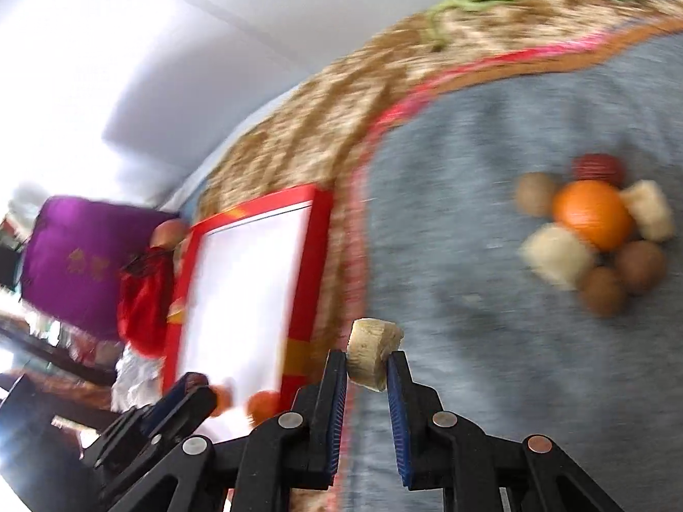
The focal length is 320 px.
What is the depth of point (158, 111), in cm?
37.7
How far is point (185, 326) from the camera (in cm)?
38.0
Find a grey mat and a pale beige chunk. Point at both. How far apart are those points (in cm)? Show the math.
Grey mat: at (534, 362), depth ~ 12.8 cm
Pale beige chunk: at (373, 349), depth ~ 12.1 cm
Difference in the image plane ~ 7.6 cm
Depth difference = 12.8 - 12.1 = 0.7 cm
Distance = sqrt(difference in the image plane**2 + depth difference**2) = sqrt(7.6**2 + 0.7**2) = 7.6 cm
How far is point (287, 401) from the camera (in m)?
0.203
